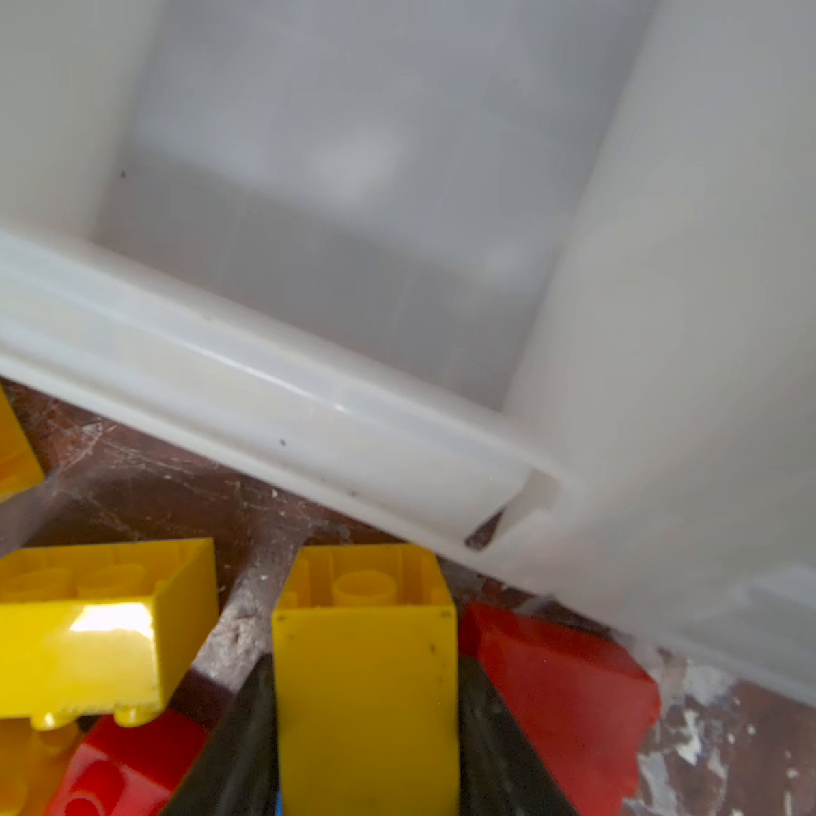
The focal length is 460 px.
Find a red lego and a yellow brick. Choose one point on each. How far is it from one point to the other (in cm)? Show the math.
Red lego: pixel (580, 695), depth ~ 9.7 cm
Yellow brick: pixel (366, 610), depth ~ 7.9 cm
Difference across the image ~ 5.1 cm
Depth difference = 9.7 - 7.9 = 1.8 cm
Distance = sqrt(difference across the image**2 + depth difference**2) = sqrt(5.1**2 + 1.8**2) = 5.4 cm
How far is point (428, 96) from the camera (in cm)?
10.2
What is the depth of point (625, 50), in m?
0.101
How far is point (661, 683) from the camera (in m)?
0.113
